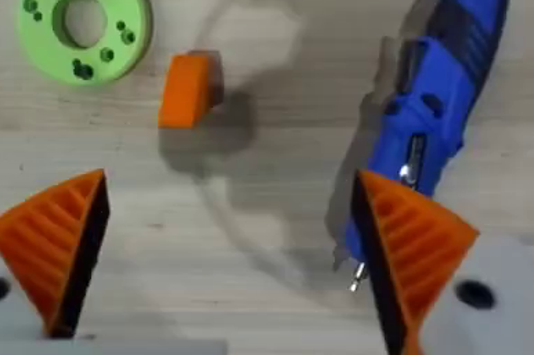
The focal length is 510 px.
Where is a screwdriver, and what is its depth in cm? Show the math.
Location: (435, 79)
Opposite edges: (399, 57), (481, 89)
Apparent size = √((481 − 399)² + (89 − 57)²) = 88 px
Actual size ≈ 5.3 cm
Depth = focal length × actual size / apparent size = 510 × 5.3 / 88 = 30.7 cm
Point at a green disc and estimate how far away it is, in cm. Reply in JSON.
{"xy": [85, 21], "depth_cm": 35.4}
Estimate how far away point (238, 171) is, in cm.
36.9
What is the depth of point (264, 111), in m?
0.359
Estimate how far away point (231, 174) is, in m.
0.370
